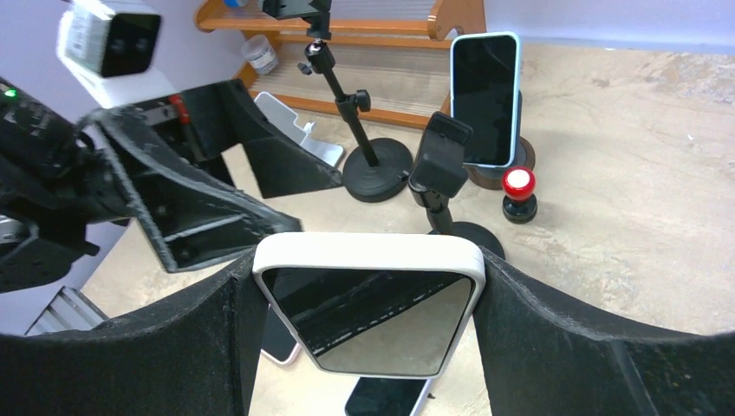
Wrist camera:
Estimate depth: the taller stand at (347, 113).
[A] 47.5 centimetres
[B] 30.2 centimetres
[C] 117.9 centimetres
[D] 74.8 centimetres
A
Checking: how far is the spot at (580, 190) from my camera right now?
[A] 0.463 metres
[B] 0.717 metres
A
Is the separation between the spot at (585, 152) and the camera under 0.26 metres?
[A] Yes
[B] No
B
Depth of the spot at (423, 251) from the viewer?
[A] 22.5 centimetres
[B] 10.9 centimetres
B
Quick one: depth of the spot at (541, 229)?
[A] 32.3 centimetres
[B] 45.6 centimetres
B
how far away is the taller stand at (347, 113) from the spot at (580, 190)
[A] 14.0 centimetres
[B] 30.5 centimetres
B
